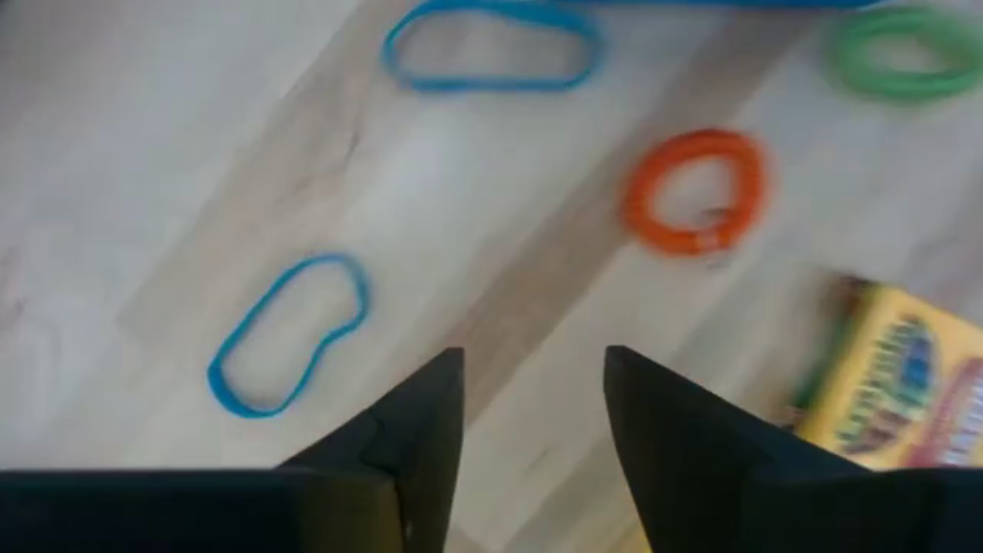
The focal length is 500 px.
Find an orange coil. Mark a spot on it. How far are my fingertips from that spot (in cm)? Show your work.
Where the fingertips would meet: pixel (540, 368), depth: about 11.0 cm
Orange coil: pixel (711, 143), depth: about 18.5 cm
Forward = object depth - fingertip depth = 18.5 - 11.0 = 7.5 cm
Right of the fingertips: about 7.1 cm
Down from the fingertips: about -7.0 cm
Total distance = sqrt(forward^2 + right^2 + down^2) = sqrt(7.5^2 + 7.1^2 + (-7.0)^2) = 12.5 cm
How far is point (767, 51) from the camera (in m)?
0.184
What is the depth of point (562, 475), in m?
0.199
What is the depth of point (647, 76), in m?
0.183
